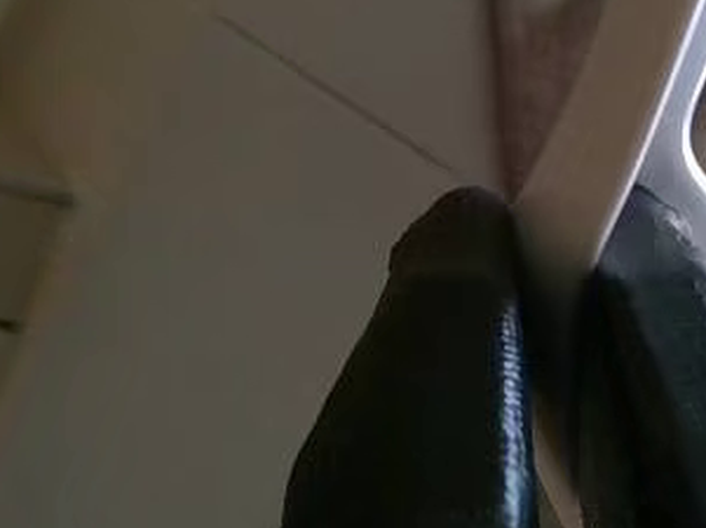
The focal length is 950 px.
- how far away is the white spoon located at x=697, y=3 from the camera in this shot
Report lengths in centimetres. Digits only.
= 6.6
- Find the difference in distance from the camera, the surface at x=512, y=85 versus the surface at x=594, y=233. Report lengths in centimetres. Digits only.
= 22.1
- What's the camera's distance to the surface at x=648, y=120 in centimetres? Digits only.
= 7.1
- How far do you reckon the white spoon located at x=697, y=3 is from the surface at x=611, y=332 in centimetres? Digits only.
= 2.5
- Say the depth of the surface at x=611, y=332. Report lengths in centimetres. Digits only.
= 6.8
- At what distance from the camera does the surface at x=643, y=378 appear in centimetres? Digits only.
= 6.4
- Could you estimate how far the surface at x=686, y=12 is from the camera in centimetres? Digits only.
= 6.7
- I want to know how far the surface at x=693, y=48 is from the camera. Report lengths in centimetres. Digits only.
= 6.9
